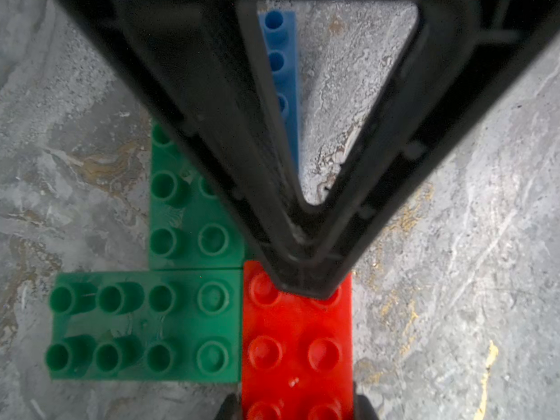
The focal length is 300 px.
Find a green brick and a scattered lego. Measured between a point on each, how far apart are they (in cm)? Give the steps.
Green brick: pixel (140, 325), depth ≈ 9.5 cm
Scattered lego: pixel (296, 387), depth ≈ 8.9 cm
Difference across the image ≈ 5.2 cm
Depth difference = 9.5 − 8.9 = 0.6 cm
Total distance = √(difference across the image² + depth difference²) = √(5.2² + 0.6²) = 5.2 cm
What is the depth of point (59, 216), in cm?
14.0
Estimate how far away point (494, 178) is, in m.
0.12
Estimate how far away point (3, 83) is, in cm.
14.9
